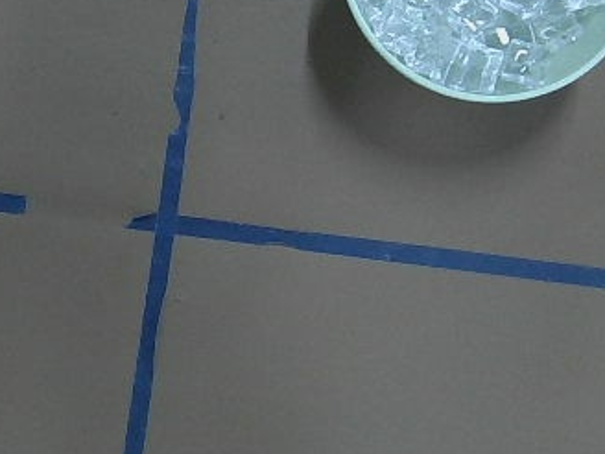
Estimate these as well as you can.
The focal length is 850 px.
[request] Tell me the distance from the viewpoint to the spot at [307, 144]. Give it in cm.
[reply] ~43.1 cm
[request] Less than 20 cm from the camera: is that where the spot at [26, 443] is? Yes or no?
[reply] No
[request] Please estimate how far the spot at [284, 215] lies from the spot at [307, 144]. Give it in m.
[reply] ~0.037 m
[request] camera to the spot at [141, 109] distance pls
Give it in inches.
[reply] ~16.8 in
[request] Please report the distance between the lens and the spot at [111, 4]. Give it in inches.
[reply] ~16.8 in
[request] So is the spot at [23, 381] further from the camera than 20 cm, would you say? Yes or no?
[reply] Yes
